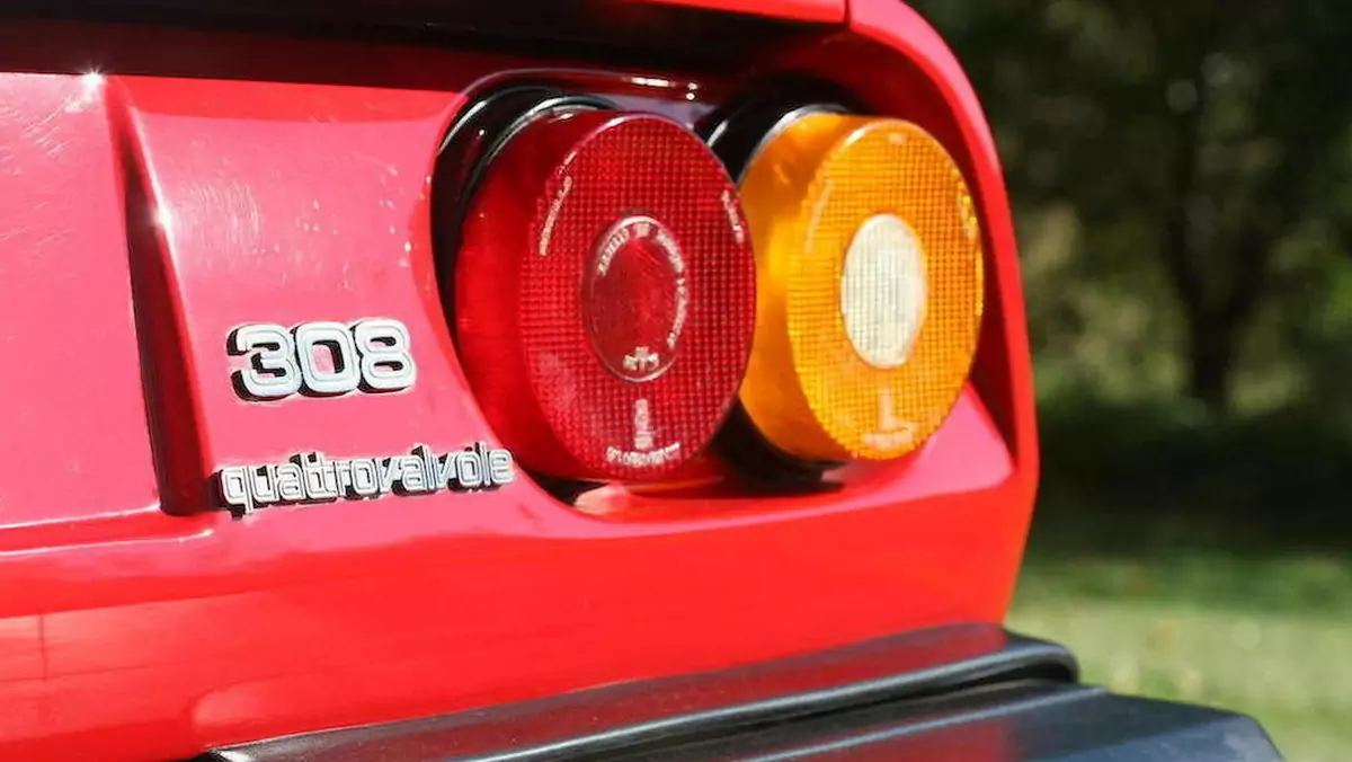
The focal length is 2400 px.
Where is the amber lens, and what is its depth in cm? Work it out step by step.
Location: (860, 288)
Edges: (854, 458), (863, 116)
Apparent span = sqrt((863 - 854)^2 + (458 - 116)^2) = 342 px
Actual span ≈ 11.3 cm
Distance from the camera = focal length * actual span / apparent span = 2400 * 11.3 / 342 = 79.3 cm
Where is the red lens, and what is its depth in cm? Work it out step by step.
Location: (604, 295)
Edges: (602, 112), (607, 477)
Apparent span = sqrt((607 - 602)^2 + (477 - 112)^2) = 365 px
Actual span ≈ 11.3 cm
Distance from the camera = focal length * actual span / apparent span = 2400 * 11.3 / 365 = 74.3 cm
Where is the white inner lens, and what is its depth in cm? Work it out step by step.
Location: (883, 291)
Edges: (881, 369), (886, 214)
Apparent span = sqrt((886 - 881)^2 + (369 - 214)^2) = 155 px
Actual span ≈ 5.1 cm
Distance from the camera = focal length * actual span / apparent span = 2400 * 5.1 / 155 = 79.0 cm
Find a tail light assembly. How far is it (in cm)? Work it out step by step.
Location: (708, 288)
Edges: (439, 263), (979, 311)
Apparent span = sqrt((979 - 439)^2 + (311 - 263)^2) = 542 px
Actual span ≈ 17.3 cm
Distance from the camera = focal length * actual span / apparent span = 2400 * 17.3 / 542 = 76.6 cm
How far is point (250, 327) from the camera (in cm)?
69.2
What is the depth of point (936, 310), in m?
0.82
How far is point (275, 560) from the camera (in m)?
0.68
